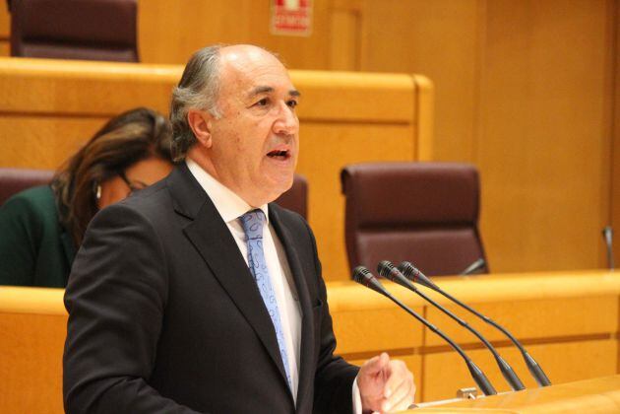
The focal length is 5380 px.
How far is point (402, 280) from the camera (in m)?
8.400
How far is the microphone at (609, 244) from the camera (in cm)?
961.7
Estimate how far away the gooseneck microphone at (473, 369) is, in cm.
837.9
